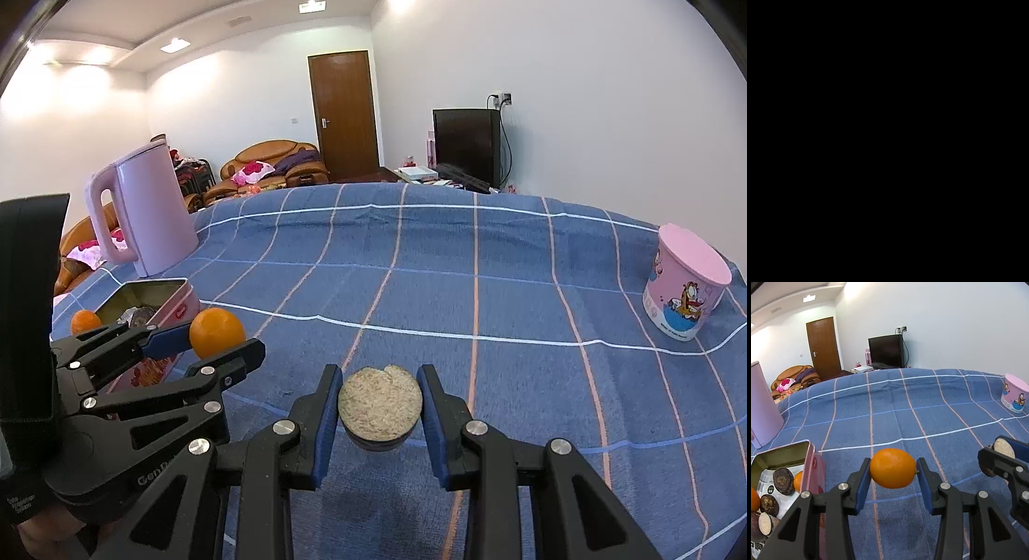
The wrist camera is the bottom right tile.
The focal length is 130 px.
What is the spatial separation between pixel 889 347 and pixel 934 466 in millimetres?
1684

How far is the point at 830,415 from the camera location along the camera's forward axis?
0.951 feet

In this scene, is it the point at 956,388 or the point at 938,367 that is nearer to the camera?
the point at 956,388

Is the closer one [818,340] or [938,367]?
[938,367]

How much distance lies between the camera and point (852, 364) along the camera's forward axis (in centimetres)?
322.6

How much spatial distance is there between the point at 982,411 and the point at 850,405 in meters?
0.320

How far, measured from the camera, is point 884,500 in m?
0.130

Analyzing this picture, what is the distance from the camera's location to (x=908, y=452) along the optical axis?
18.6 centimetres

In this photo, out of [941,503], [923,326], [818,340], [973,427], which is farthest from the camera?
[818,340]

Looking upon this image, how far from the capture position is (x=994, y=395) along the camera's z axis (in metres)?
0.309

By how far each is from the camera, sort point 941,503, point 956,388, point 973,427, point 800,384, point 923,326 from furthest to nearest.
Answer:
1. point 800,384
2. point 923,326
3. point 956,388
4. point 973,427
5. point 941,503

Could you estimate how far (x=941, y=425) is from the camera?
0.230m

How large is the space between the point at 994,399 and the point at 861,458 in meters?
0.398

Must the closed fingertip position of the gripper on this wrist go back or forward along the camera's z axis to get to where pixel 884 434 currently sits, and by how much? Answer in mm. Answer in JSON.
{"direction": "forward", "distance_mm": 94}

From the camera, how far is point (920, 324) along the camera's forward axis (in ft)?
3.707

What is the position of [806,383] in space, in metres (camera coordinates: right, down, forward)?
(-1.933, -0.895, 2.486)

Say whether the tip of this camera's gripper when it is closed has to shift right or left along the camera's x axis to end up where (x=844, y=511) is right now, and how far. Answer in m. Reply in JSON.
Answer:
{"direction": "left", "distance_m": 0.030}

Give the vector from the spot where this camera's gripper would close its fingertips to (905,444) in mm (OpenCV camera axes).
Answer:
(20, -6, 72)

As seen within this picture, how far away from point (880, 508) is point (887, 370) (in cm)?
31.5

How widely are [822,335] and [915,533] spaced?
4.519 m

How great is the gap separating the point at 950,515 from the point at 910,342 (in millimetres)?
1681

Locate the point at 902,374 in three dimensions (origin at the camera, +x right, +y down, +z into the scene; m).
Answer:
(0.032, -0.120, 0.323)

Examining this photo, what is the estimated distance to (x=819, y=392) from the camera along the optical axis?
316mm

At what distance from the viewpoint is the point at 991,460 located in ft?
0.290

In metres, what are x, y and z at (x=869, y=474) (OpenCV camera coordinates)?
(-0.017, 0.042, 0.098)

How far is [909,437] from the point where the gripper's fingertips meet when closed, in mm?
90

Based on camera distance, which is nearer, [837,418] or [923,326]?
[837,418]
